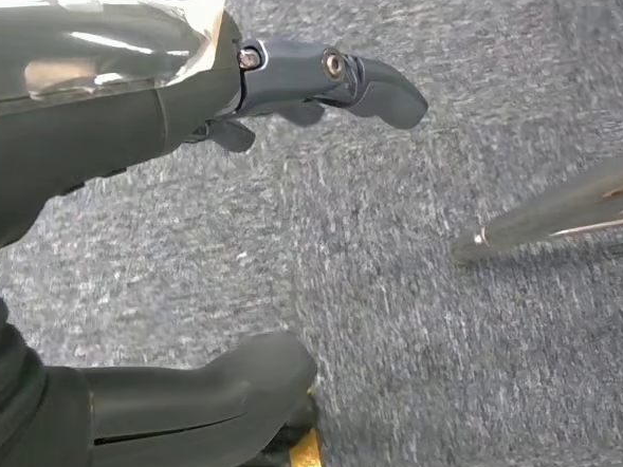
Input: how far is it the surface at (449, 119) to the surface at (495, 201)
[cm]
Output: distance from the surface at (449, 119) to the surface at (495, 201) is roughly 8.6 cm
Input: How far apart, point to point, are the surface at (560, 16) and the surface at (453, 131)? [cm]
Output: Taking depth into account, the surface at (560, 16) and the surface at (453, 131) are 17.0 cm apart.
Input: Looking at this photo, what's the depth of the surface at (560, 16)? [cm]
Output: The range from the camera to the surface at (560, 16) is 44.6 cm.
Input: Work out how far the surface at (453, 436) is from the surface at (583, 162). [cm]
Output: The straight-line distance between the surface at (453, 436) and the surface at (583, 162) is 28.4 cm.
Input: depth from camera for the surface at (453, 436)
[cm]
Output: Along the camera's viewing axis, the surface at (453, 436) is 39.6 cm out.
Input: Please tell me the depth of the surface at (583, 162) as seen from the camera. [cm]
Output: Looking through the camera, the surface at (583, 162) is about 43.5 cm away.
